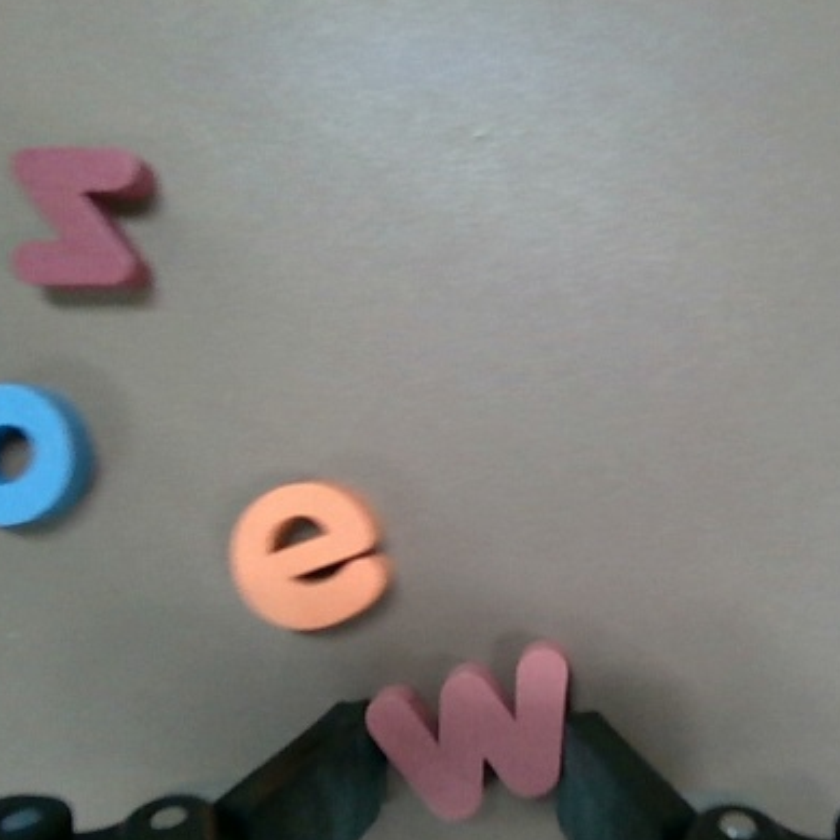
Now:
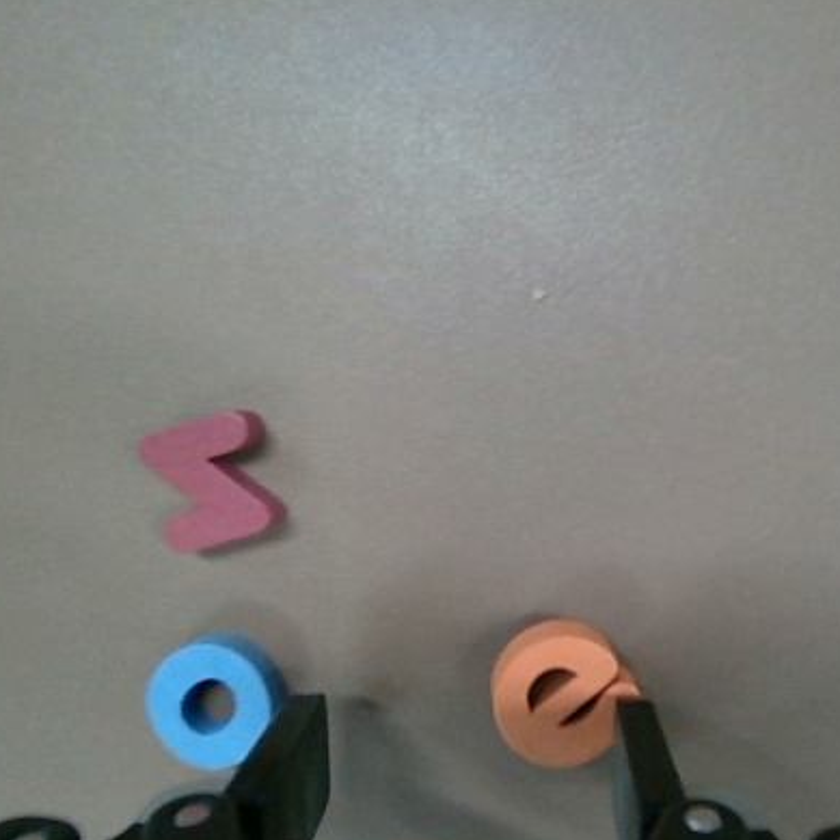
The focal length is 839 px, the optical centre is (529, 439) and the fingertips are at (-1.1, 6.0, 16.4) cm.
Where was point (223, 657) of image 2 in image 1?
[34, 406]
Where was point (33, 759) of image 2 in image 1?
out of view
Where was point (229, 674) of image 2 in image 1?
[36, 426]
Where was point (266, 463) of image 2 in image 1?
[146, 222]
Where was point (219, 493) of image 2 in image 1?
[84, 231]
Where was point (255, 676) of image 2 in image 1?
[62, 435]
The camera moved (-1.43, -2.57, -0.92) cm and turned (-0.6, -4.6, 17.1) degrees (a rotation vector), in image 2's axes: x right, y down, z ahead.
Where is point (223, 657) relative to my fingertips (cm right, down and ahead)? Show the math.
In image 1: (34, 406)
Lens distortion: small
Corrected for the turn = (34, 406) rotated by (0.6, 4.6, -17.1) degrees = (130, 530)
Disparity in y = 530 - 657 = -127 px
Pixels from centre = 530 - 439 = 91 px
Depth = (focal length * move down - pixels from centre * move ahead) / disparity = (839 * (-2.57) - 91 * (-0.92)) / (-127) = (-2156.23 - (-83.72)) / (-127) = -2072.51 / (-127) = 16.3 cm
Right of the camera = (x - centre x) * depth / focal length = (223 - 529) * 16.3 / 839 = -5.9 cm
Down from the camera = (y - centre y) * depth / focal length = (657 - 439) * 16.3 / 839 = 4.2 cm
Offset = (right, down, depth) - fingertips = (-5.9, 4.2, 16.3) - (-1.1, 6.0, 16.4) = (-4.8, -1.8, -0.1) cm
Between the fingers? maybe
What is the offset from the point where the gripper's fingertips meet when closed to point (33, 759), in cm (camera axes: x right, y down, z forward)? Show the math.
In image 1: out of view, so can't triangulate
Depth by eye ≈ 17.4 cm
Right of the camera = (x - centre x) * depth / focal length = (33 - 529) * 17.4 / 839 = -10.3 cm
Down from the camera = (y - centre y) * depth / focal length = (759 - 439) * 17.4 / 839 = 6.6 cm
Offset = (right, down, depth) - fingertips = (-10.3, 6.6, 17.4) - (-1.1, 6.0, 16.4) = (-9.2, 0.6, 1.0) cm
Between the fingers? no
